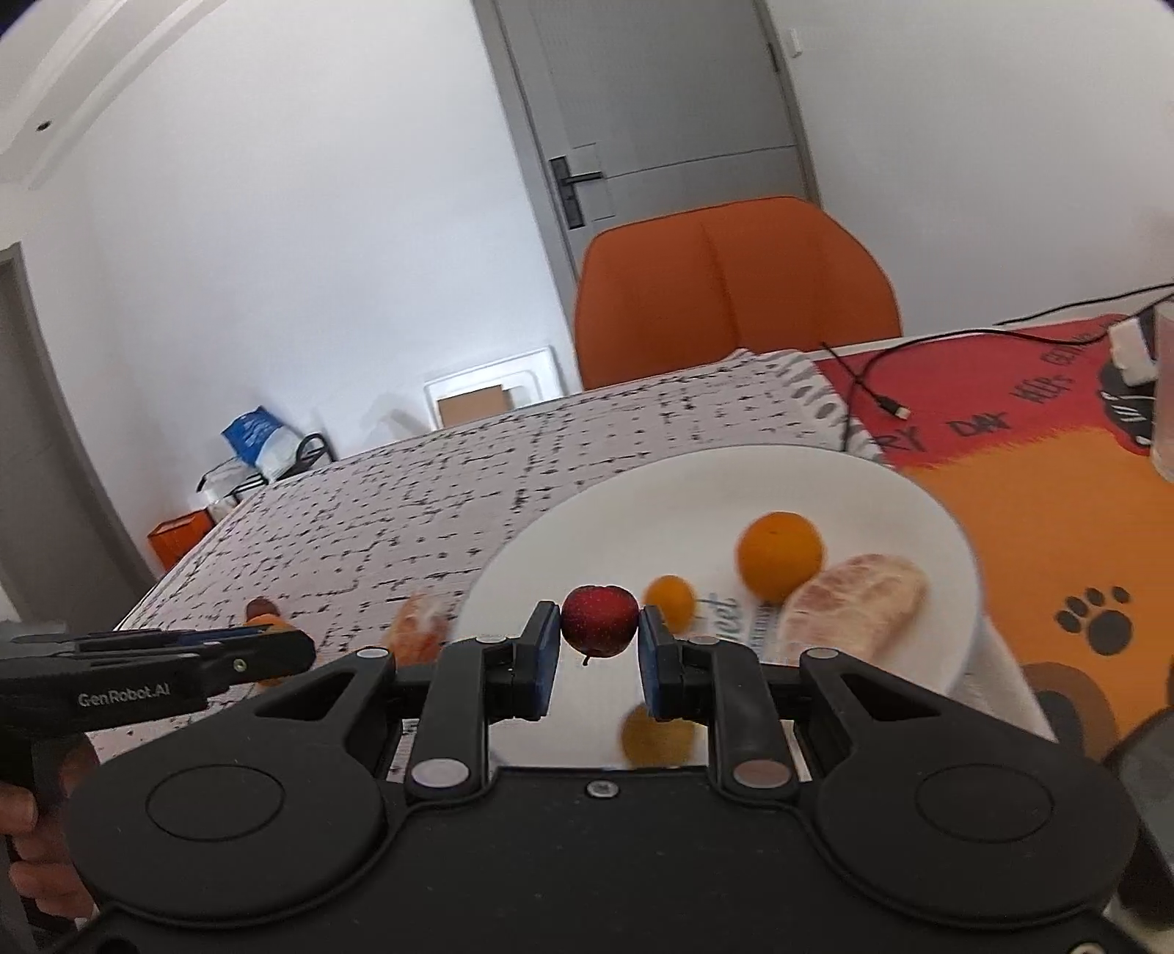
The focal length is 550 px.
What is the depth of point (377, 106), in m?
1.358
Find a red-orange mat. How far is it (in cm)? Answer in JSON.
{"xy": [1028, 456], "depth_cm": 26.8}
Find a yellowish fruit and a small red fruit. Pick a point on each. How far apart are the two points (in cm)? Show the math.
Yellowish fruit: at (653, 734), depth ≈ 16.1 cm
Small red fruit: at (599, 620), depth ≈ 12.2 cm
Difference across the image ≈ 5.2 cm
Depth difference = 16.1 - 12.2 = 3.9 cm
Straight-line distance = √(difference across the image² + depth difference²) = √(5.2² + 3.9²) = 6.5 cm
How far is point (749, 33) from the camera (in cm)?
121.6
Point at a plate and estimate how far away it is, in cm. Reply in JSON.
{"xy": [588, 528], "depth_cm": 27.5}
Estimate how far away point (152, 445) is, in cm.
191.6
